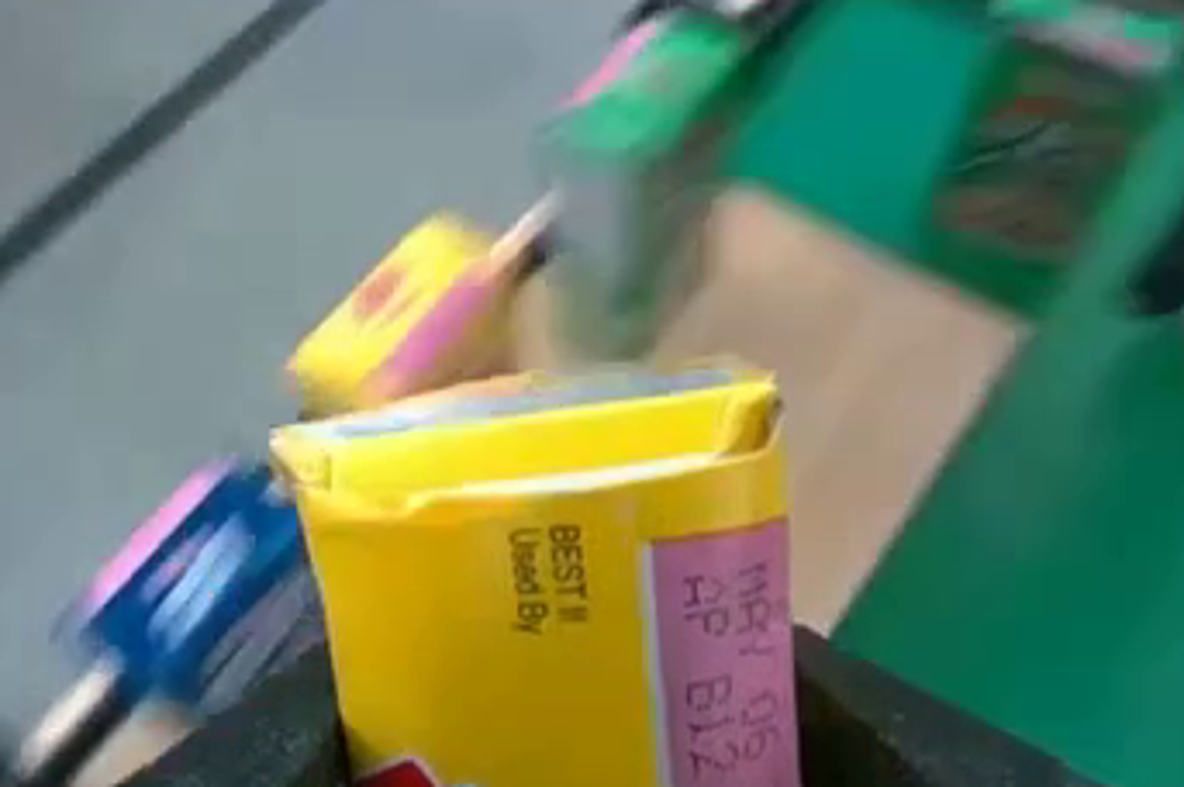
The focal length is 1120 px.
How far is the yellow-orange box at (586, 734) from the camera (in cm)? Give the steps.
Actual span ≈ 3.3 cm
Edges: (350, 749), (795, 722)
Apparent span = sqrt((795 - 350)^2 + (749 - 722)^2) = 446 px
Depth = focal length * actual span / apparent span = 1120 * 3.3 / 446 = 8.3 cm
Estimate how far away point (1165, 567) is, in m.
0.477
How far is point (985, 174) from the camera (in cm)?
52.4
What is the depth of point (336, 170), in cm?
172.8
